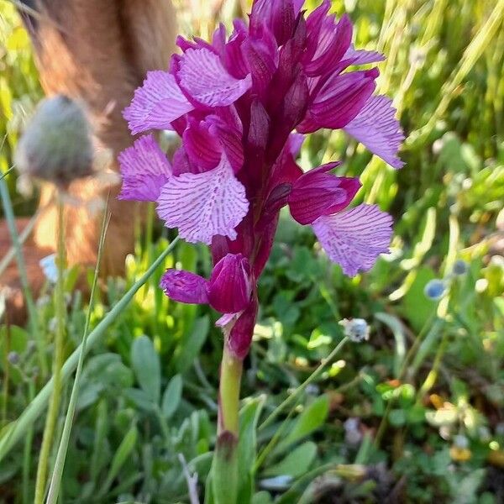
Is the gap between the camera and the plant stem located at 229,392 smaller than 0.35 m? Return a boolean. Answer: true
What's the distance to the spot at pixel 192,65 from the camera position in metres? Answer: From the lens, the spot at pixel 192,65 is about 0.178 m away.
Does the green stem located at 227,430 sit beyond the 0.09 m mark from the camera? Return a boolean. Answer: true
Depth reading at the spot at pixel 261,224 in metres? Answer: The spot at pixel 261,224 is at a depth of 0.191 m.
